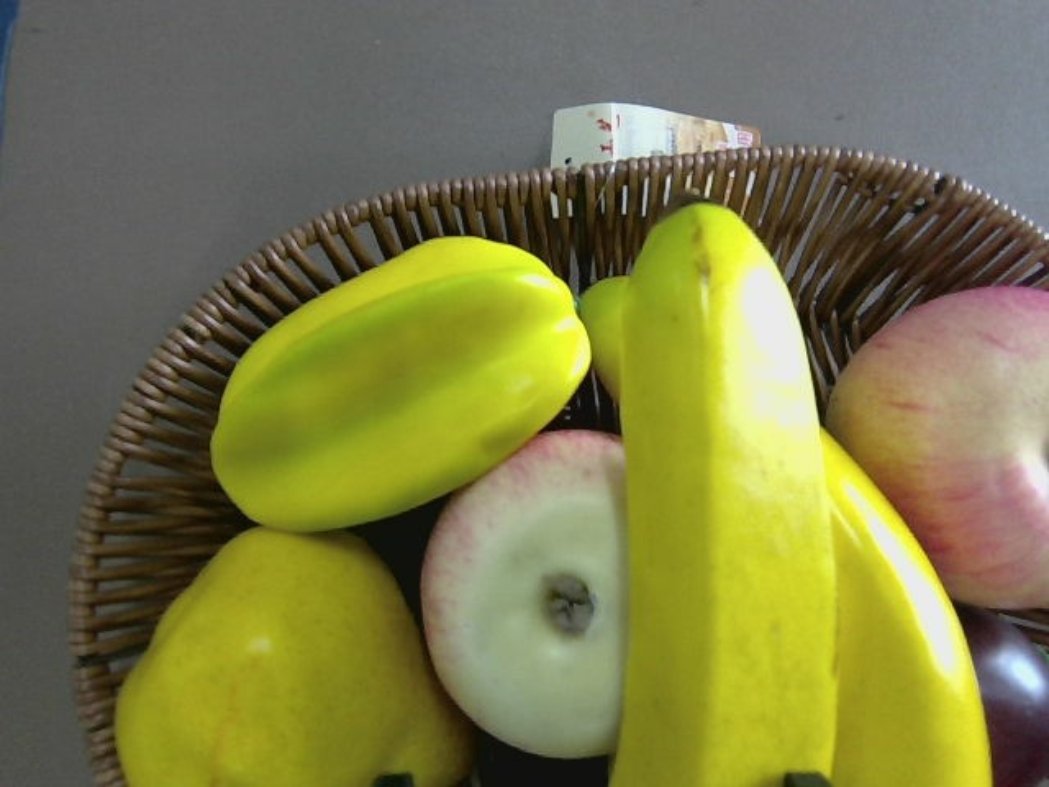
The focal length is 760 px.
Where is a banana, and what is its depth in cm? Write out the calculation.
Pixel: (730, 687)
Opposite edges: (628, 494), (827, 498)
Size in the image = sqrt((827 - 628)**2 + (498 - 494)**2) = 199 px
Actual size ~ 3.8 cm
Depth = focal length * actual size / size in the image = 760 * 3.8 / 199 = 14.5 cm
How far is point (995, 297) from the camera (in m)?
0.177
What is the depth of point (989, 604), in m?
0.181
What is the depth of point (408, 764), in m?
0.173
